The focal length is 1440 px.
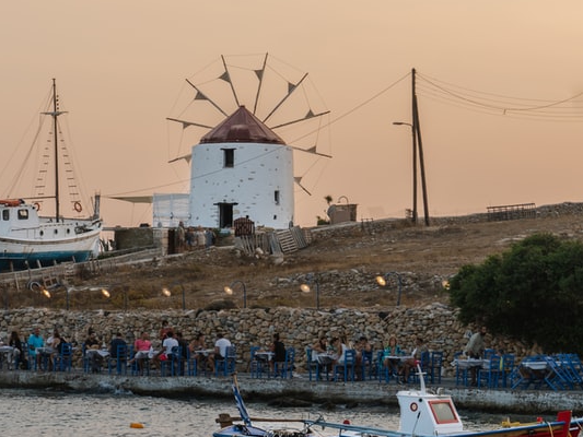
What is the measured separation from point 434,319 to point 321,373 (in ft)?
14.6

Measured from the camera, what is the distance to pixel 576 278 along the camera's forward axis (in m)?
39.8

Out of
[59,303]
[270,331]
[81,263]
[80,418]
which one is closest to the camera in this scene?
[80,418]

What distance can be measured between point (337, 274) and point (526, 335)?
15.4 meters

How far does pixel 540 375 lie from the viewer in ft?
128

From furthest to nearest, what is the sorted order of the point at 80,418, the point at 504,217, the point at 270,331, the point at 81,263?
the point at 504,217, the point at 81,263, the point at 270,331, the point at 80,418

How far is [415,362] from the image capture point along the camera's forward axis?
40478 mm

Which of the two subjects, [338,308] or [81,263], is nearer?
[338,308]

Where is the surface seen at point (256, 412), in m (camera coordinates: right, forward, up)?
(-0.94, 38.41, -5.18)

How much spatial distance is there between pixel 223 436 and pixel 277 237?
135 feet

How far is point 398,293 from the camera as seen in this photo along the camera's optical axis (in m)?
46.3

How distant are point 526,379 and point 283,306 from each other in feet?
38.0

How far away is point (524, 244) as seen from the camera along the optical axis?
42523 millimetres

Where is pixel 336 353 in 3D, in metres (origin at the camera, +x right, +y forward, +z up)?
(1.30, 42.63, -3.98)

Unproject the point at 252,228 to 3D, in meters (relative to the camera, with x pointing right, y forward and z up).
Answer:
(-2.03, 73.65, -0.54)

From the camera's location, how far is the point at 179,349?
143 ft

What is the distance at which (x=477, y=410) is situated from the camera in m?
37.5

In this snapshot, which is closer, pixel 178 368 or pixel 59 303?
pixel 178 368

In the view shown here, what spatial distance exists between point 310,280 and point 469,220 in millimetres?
24400

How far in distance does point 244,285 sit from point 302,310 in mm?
10262

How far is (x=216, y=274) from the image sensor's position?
62149 millimetres

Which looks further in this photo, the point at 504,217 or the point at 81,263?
the point at 504,217

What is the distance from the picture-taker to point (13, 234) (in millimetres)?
72802
